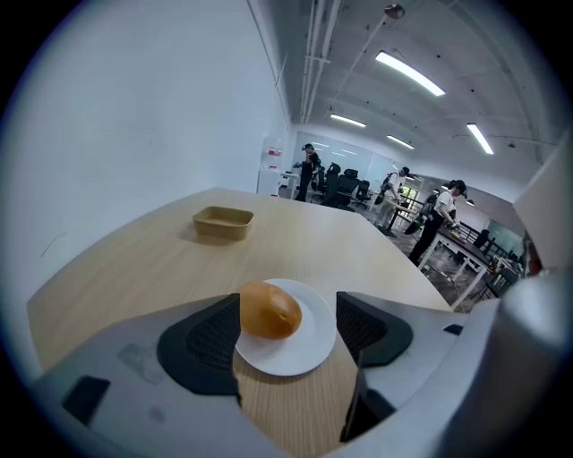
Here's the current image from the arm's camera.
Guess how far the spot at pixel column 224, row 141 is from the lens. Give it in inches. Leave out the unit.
29.5
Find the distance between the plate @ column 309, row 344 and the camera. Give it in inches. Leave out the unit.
5.7
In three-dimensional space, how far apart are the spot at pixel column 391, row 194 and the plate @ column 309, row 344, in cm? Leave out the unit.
361.6
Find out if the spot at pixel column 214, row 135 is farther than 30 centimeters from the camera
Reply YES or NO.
YES.
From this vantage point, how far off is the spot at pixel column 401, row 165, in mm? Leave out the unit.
3954
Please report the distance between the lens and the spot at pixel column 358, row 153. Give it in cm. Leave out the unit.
406.3
